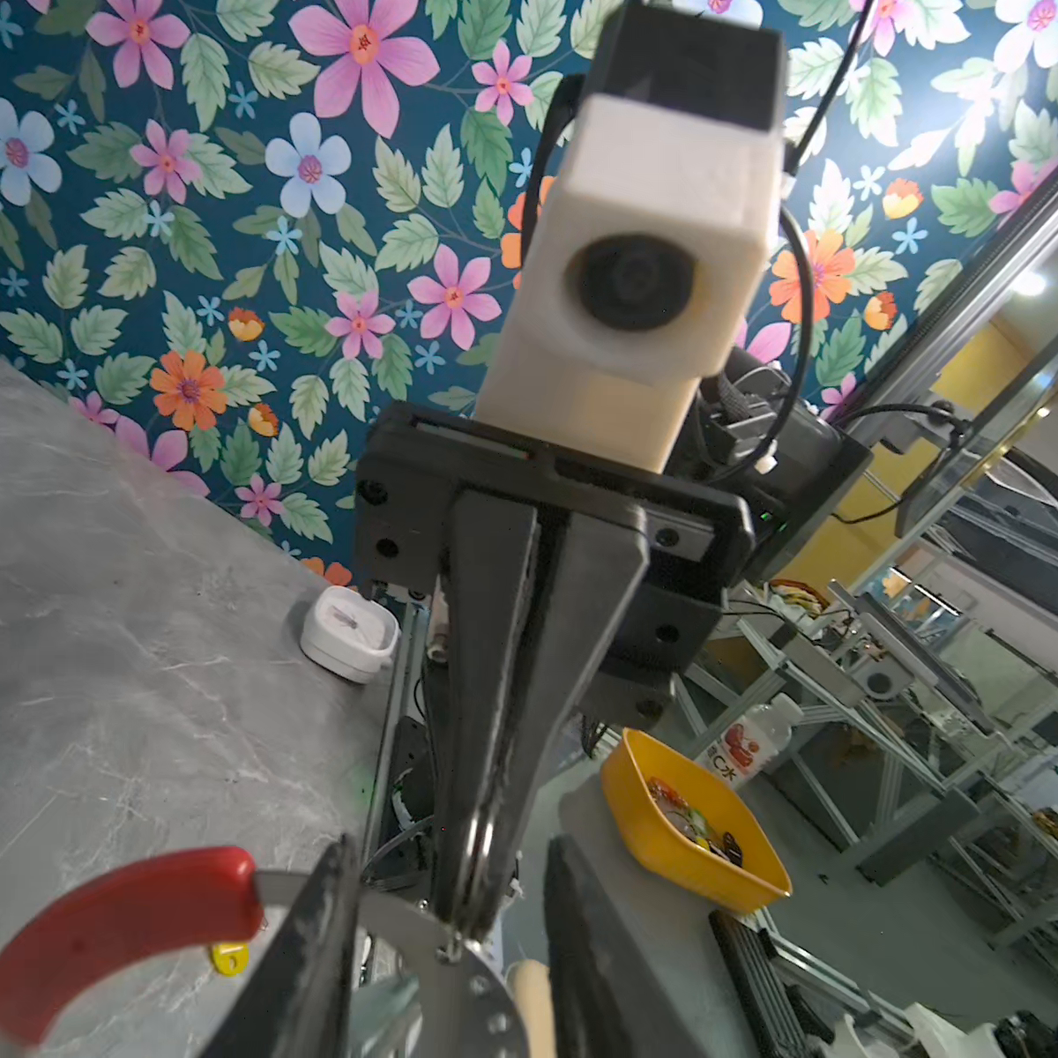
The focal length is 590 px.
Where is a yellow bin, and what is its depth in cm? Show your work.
Position in the image: (746, 887)
Endpoints: (601, 774), (789, 883)
Span in pixels = √((789 − 601)² + (883 − 774)²) = 217 px
Actual span ≈ 26.3 cm
Depth = focal length × actual span ÷ span in pixels = 590 × 26.3 ÷ 217 = 71.5 cm
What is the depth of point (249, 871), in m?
0.10
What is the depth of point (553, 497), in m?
0.14
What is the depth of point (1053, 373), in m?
0.56
